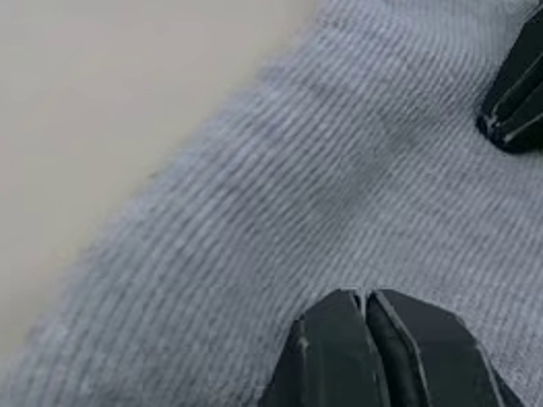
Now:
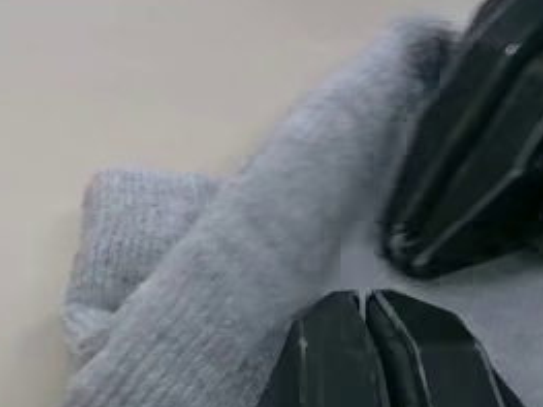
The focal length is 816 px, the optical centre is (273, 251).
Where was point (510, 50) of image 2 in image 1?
moved
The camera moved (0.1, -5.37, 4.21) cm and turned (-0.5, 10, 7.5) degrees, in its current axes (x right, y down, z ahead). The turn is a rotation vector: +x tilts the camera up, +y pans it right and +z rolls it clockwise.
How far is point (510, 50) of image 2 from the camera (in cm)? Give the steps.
Match in image 1: it moved, so can't triangulate
Depth by eye ~ 11.6 cm
